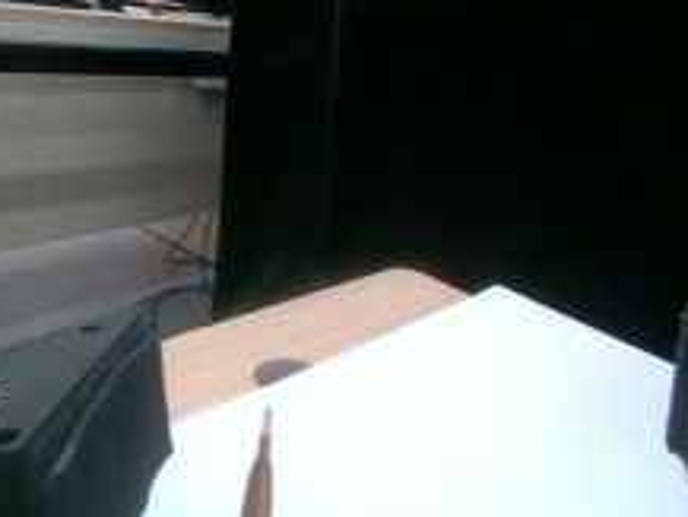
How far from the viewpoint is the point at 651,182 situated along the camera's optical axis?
1190 mm

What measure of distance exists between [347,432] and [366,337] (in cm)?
15.3

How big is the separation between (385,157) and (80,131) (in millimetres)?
681

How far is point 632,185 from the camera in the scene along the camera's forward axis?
1.21 metres

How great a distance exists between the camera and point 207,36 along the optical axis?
1660 mm

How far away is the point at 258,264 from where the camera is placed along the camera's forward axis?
5.195 feet

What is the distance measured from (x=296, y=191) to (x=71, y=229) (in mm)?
549

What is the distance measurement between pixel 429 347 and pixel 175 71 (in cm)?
84.9

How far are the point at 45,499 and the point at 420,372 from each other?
0.41m

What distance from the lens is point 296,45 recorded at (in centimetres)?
139.2

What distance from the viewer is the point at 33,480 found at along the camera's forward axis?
0.06 metres

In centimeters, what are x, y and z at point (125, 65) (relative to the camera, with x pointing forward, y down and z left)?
(109.8, -30.1, 34.2)

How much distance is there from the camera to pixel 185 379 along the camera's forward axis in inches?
17.25

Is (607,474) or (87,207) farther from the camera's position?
(87,207)

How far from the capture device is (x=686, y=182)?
115.2cm

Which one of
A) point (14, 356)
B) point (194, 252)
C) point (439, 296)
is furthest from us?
point (194, 252)

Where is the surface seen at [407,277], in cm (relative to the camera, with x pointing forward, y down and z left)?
(66.4, 1.9, -6.1)

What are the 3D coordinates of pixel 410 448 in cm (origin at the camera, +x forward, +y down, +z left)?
(38.1, 10.7, -3.7)

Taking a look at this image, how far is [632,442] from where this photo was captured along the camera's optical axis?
0.43 metres

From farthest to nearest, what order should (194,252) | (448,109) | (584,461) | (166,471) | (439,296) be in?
1. (194,252)
2. (448,109)
3. (439,296)
4. (584,461)
5. (166,471)

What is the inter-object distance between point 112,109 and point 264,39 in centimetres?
47.1

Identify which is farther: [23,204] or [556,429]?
[23,204]

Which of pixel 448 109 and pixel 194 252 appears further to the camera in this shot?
pixel 194 252
